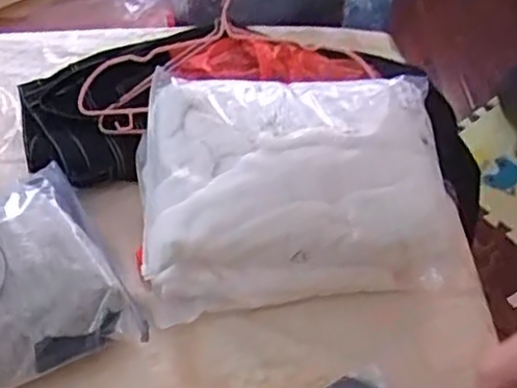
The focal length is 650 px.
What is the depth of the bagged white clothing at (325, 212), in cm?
83.0
